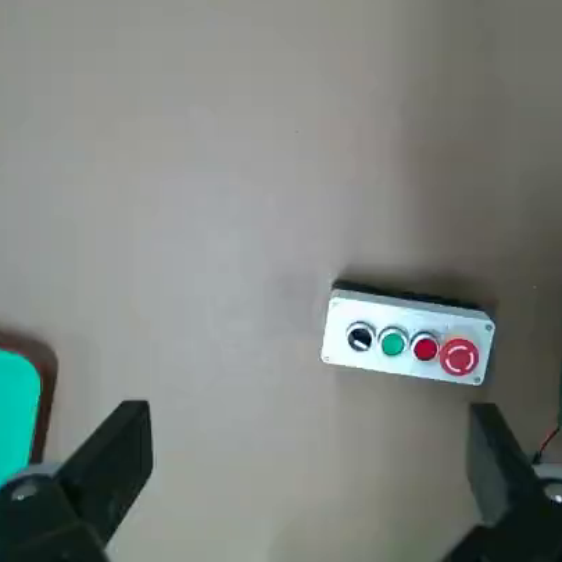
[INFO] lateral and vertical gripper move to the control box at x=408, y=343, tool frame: right 6.9 cm, then down 10.5 cm
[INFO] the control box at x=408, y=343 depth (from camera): 54.3 cm
